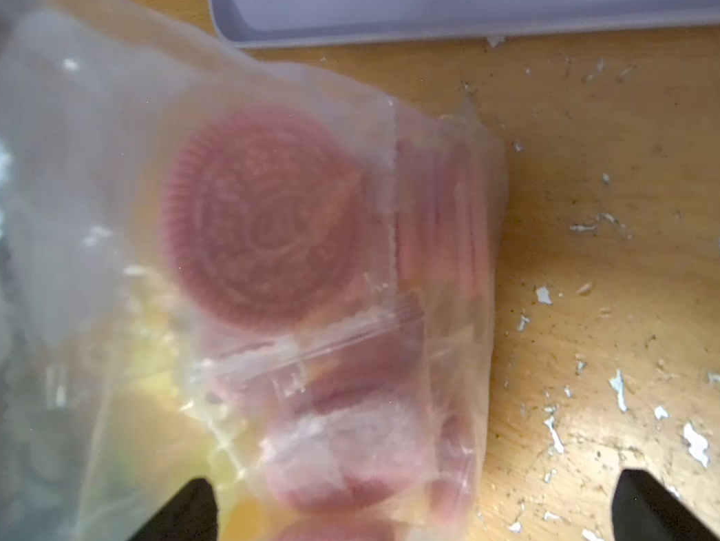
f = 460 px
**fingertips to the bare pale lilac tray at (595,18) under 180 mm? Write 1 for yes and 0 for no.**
1

